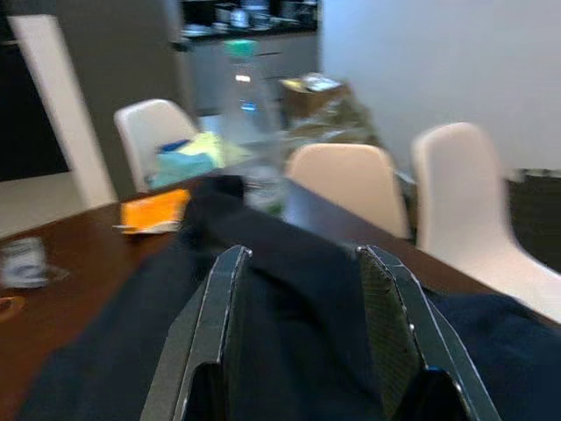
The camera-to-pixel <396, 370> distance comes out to 7.7 centimeters.
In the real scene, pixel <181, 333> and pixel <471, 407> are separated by 5.6 centimeters, point to point.
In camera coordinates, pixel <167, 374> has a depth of 6.5 centimeters.
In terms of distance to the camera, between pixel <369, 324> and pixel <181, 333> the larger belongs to pixel <369, 324>.
